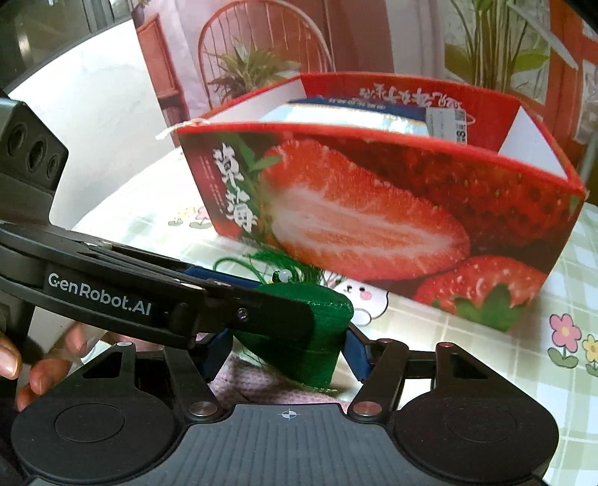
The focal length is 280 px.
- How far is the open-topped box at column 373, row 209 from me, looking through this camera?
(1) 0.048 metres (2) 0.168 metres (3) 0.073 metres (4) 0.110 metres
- 2
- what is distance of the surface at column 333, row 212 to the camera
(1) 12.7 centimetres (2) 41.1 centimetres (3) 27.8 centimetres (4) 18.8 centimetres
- 4
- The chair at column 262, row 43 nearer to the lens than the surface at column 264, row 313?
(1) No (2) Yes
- 1
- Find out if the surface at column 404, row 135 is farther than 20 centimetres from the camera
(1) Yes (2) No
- 2
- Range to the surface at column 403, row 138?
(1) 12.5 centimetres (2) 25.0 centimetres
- 1
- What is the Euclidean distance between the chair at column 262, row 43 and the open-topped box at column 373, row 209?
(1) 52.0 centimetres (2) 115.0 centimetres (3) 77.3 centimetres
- 1
